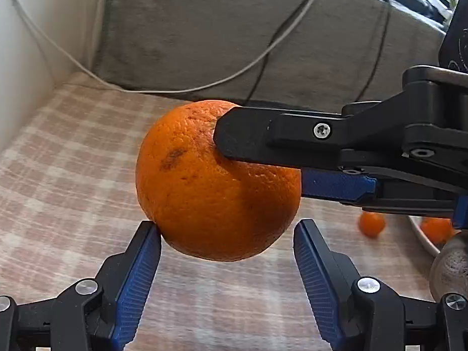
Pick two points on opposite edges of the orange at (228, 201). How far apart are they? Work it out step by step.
Real size ~ 6.6 cm
Edges: (153, 125), (270, 244)
Size in pixels = sqrt((270 - 153)**2 + (244 - 125)**2) = 167 px
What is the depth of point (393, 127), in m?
0.066
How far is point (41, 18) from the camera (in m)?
0.253
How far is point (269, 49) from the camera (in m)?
0.361
